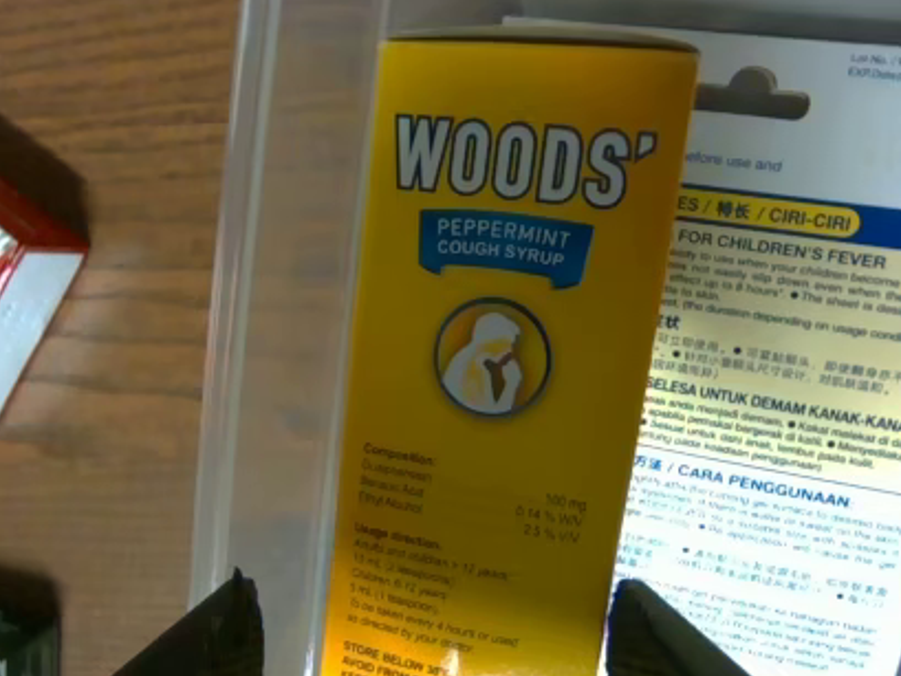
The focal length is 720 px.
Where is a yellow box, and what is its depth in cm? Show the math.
Position in the image: (532, 122)
Endpoints: (348, 391), (637, 421)
Apparent size = √((637 − 348)² + (421 − 391)²) = 291 px
True size ≈ 3.8 cm
Depth = focal length × true size ÷ apparent size = 720 × 3.8 ÷ 291 = 9.4 cm
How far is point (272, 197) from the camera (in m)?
0.190
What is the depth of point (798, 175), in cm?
13.5
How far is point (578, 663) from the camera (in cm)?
9.5
